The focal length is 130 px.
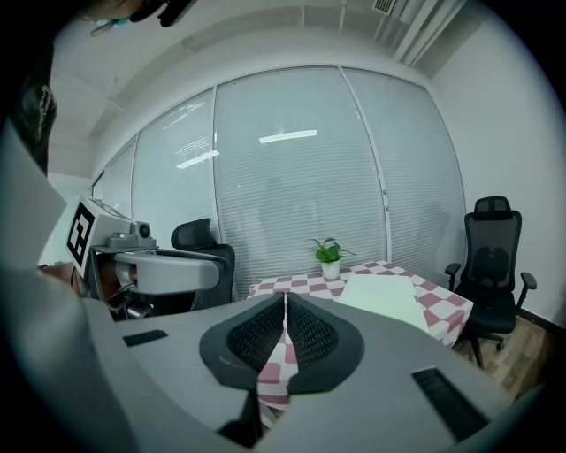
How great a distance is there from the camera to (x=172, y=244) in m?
0.724

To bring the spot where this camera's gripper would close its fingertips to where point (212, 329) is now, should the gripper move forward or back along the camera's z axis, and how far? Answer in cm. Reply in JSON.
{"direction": "back", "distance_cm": 5.7}

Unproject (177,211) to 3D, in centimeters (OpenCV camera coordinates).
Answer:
(-82.9, -11.1, 86.6)

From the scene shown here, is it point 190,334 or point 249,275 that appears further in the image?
point 249,275

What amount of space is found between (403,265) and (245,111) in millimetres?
1629

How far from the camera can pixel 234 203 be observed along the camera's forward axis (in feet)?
2.738

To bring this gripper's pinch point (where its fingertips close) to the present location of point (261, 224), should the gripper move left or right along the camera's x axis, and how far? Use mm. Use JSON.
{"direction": "left", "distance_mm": 140}

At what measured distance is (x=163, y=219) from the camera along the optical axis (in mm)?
882

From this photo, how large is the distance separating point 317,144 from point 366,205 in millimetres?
508

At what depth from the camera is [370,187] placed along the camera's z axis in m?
0.766

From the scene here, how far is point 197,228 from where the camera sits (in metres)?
0.729

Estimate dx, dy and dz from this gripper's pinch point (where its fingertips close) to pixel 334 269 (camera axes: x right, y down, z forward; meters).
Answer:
(0.266, 0.171, 0.546)

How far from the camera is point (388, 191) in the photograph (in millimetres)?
748

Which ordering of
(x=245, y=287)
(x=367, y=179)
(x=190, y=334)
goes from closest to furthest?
1. (x=190, y=334)
2. (x=367, y=179)
3. (x=245, y=287)

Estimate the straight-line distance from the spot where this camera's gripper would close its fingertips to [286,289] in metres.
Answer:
0.587

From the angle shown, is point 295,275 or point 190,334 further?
point 295,275

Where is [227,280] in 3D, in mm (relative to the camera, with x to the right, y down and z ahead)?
(-317, 299, 681)

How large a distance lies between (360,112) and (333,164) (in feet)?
1.662

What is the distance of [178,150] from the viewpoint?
85.0 cm

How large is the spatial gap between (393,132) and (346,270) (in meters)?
1.077

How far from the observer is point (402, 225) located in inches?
29.53

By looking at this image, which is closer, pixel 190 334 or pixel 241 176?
pixel 190 334

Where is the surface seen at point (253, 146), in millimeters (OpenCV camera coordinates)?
(-211, -536, 807)

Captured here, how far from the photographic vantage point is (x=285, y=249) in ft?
2.699

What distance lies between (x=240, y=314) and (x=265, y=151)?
916 mm

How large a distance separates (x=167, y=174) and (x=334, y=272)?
4.681 ft

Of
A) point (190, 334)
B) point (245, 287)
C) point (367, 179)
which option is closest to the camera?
point (190, 334)
